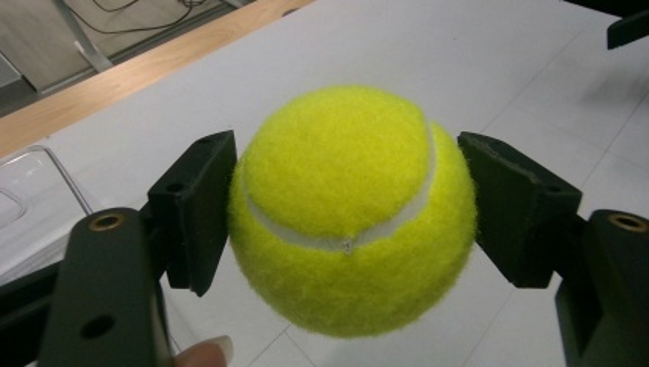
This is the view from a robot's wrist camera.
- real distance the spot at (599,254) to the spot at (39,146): 16 in
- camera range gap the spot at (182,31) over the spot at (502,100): 52 in
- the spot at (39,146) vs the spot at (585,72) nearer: the spot at (39,146)
